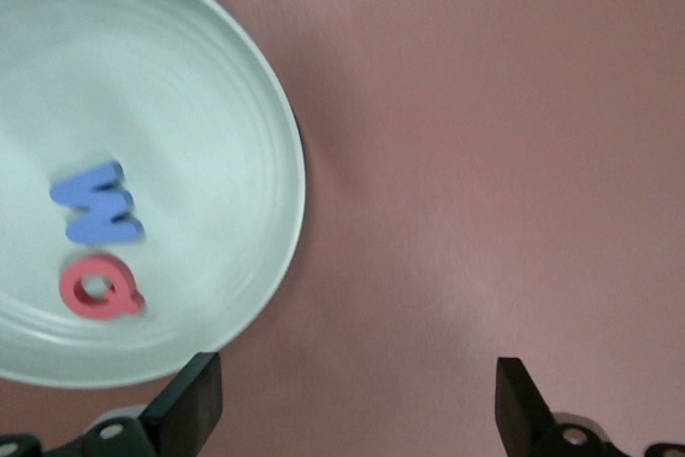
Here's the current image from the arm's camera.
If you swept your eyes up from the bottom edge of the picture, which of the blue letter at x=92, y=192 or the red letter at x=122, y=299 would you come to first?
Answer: the red letter
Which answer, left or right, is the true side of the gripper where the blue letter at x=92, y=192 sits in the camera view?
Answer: left
